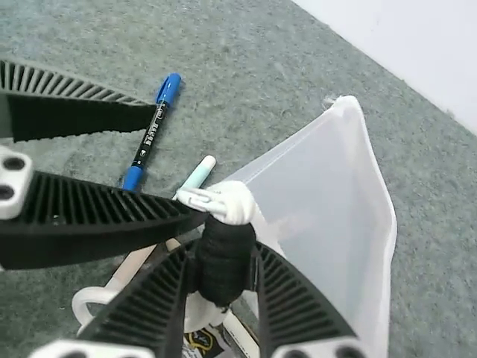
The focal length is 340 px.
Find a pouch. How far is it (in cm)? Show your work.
Position in the image: (329, 201)
Edges: (290, 137), (389, 320)
Size in pixels = sqrt((389 - 290)**2 + (320 - 137)**2) = 208 px
Physical size ~ 17.7 cm
Depth = focal length * physical size / size in pixels = 340 * 17.7 / 208 = 28.9 cm
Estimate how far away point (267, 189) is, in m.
0.295
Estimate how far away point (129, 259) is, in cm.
23.9
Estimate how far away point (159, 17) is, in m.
0.359
